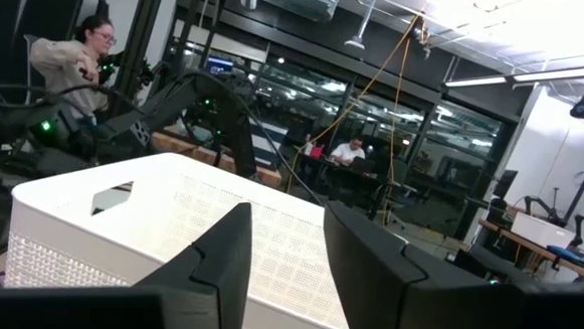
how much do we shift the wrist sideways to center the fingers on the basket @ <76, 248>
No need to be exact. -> 5 in left
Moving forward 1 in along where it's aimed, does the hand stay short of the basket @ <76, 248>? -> yes
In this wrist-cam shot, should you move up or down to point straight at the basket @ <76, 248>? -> down
